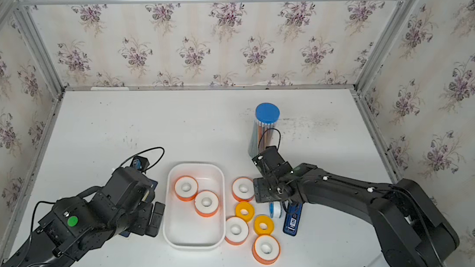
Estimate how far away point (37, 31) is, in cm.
106.0
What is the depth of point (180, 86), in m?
1.28
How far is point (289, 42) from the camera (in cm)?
114.0
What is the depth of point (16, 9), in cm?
95.9
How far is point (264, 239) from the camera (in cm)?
84.4
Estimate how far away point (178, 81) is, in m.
1.26
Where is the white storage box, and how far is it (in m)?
(194, 205), 0.901 m
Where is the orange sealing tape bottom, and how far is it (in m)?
(266, 249), 0.845 m
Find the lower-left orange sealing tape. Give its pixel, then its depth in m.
(237, 231), 0.869 m
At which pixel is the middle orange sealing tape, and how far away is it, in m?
(186, 187), 0.950 m
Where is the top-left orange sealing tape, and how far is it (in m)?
(242, 187), 0.958 m
